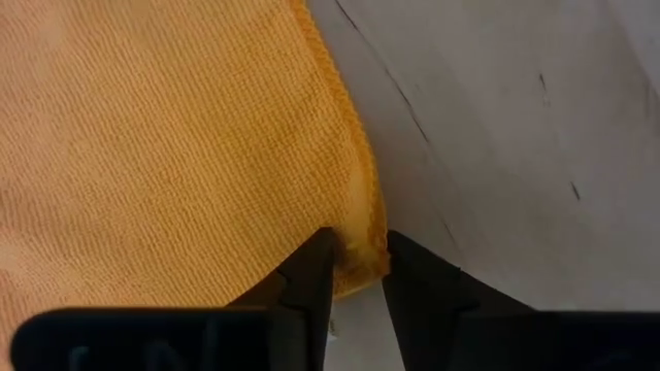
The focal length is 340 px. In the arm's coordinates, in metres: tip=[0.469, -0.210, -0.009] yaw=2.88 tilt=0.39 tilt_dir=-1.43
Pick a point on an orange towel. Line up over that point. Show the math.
Orange towel: pixel (187, 153)
Where the gripper would land: (363, 247)
Offset right in the image: about -0.057 m
Offset up in the image: about 0.031 m
Image right, in the arm's axes = (cos(yaw), sin(yaw)) = (cos(2.88), sin(2.88)) = (-0.966, 0.259)
Image up, in the arm's axes = (-sin(yaw), cos(yaw)) = (-0.259, -0.966)
Move = offset right * image right + offset up * image up = -0.057 * (-0.966, 0.259) + 0.031 * (-0.259, -0.966) = (0.047, -0.045) m
Target = tip + move = (0.469, -0.210) + (0.047, -0.045) = (0.516, -0.255) m
Length of the move = sqrt(0.047^2 + (-0.045)^2) = 0.065 m
Already lined up (within 0.02 m)? 0.065 >= 0.02, so no
